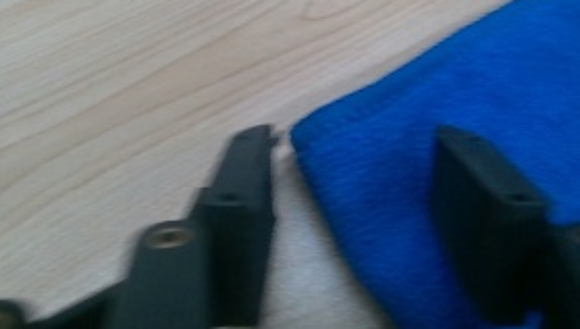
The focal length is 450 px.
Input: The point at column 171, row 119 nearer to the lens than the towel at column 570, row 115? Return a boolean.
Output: False
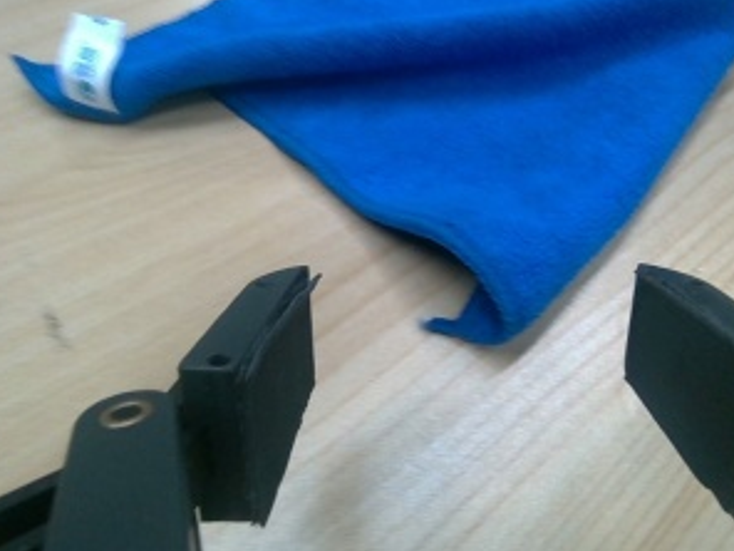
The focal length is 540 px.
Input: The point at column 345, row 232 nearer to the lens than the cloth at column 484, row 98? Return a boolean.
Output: True
